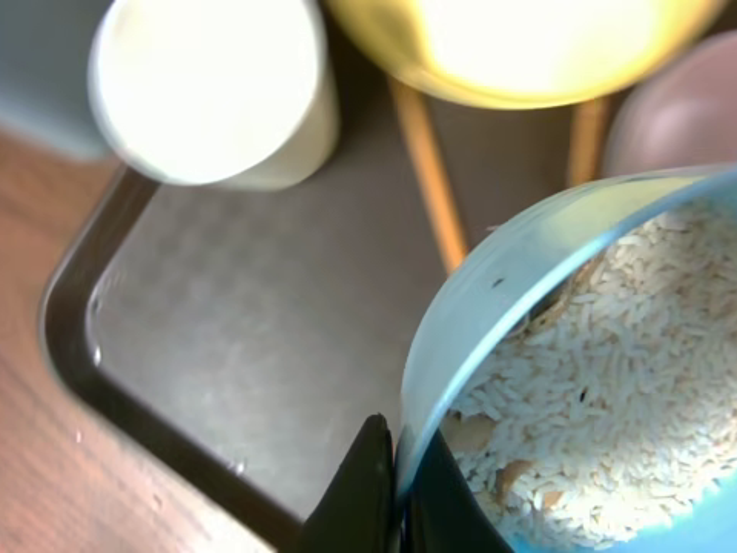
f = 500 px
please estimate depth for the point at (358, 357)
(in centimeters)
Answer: 24.4 cm
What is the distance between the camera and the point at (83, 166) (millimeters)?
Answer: 263 mm
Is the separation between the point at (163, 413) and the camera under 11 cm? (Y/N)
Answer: N
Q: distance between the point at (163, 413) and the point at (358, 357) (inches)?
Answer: 4.1 in
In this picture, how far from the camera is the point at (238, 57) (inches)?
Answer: 6.6 in
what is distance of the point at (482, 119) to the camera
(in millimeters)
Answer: 236 mm
